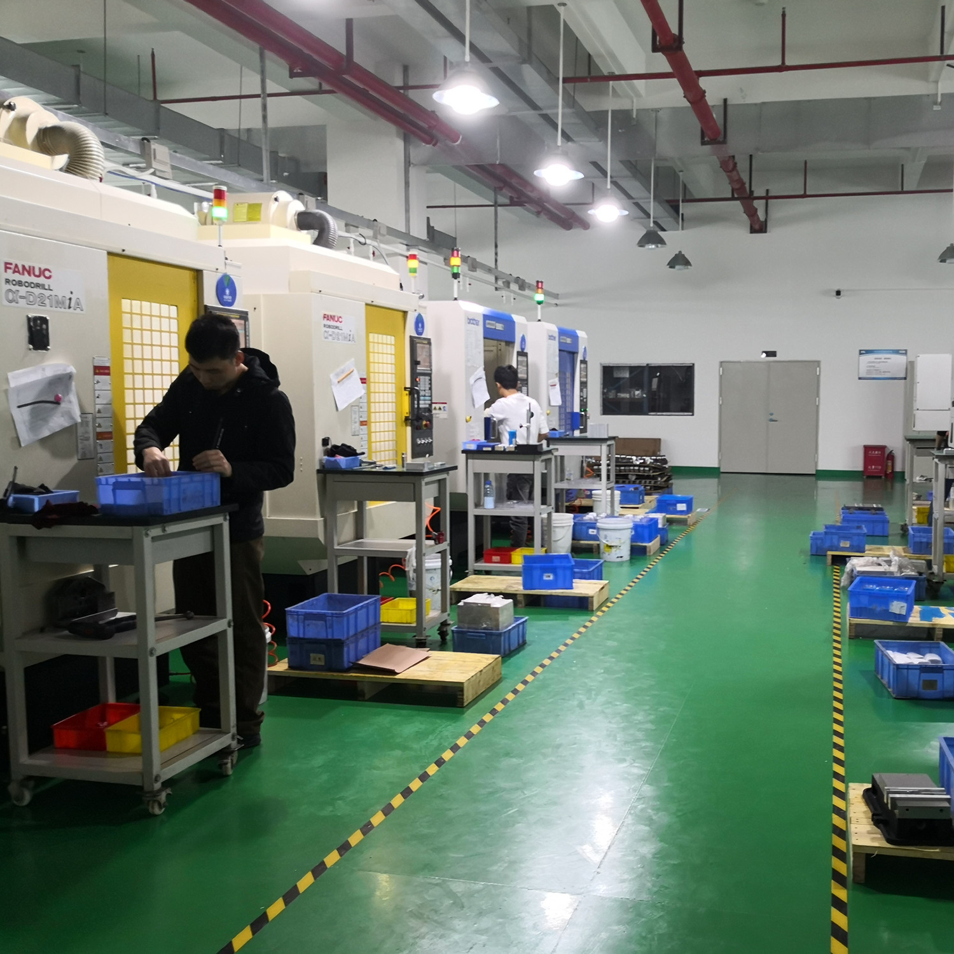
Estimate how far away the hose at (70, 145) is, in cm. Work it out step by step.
Edges: (34, 139), (104, 160)
Physical size ≈ 31.5 cm
Size in pixels = sqrt((104 - 34)^2 + (160 - 139)^2) = 73 px
Focal length ≈ 990 px
Depth = focal length * physical size / size in pixels = 990 * 31.5 / 73 = 427.2 cm
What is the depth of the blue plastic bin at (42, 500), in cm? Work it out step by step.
Edges: (7, 505), (79, 498)
Physical size ≈ 26.4 cm
Size in pixels = sqrt((79 - 7)^2 + (505 - 498)^2) = 72 px
Depth = focal length * physical size / size in pixels = 990 * 26.4 / 72 = 363.0 cm
